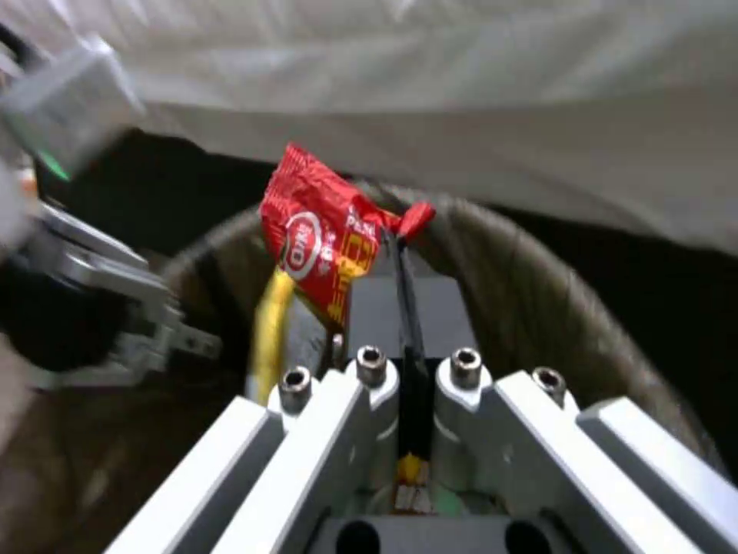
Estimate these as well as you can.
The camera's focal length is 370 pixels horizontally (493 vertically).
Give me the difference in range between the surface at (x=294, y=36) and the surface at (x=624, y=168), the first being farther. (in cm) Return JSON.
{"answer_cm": 3.4}
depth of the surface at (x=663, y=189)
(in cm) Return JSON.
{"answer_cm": 20.7}
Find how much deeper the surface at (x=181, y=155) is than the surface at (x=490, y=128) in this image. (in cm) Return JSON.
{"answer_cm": 19.8}
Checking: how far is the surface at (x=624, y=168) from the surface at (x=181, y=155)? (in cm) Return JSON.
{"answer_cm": 42.3}
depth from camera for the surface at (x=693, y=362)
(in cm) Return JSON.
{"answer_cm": 23.8}
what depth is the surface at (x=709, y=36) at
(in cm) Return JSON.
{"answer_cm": 16.3}
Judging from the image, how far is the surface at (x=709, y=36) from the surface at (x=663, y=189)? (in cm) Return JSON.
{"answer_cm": 6.3}
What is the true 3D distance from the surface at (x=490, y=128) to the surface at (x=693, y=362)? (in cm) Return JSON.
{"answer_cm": 17.4}
